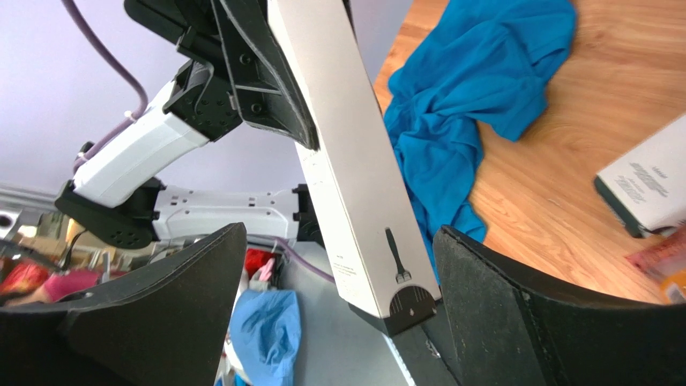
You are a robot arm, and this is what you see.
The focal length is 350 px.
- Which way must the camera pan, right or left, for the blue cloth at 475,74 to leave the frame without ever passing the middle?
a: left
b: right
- a
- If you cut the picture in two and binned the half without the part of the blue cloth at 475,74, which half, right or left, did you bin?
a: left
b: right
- a
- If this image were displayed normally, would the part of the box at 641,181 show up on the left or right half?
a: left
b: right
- b
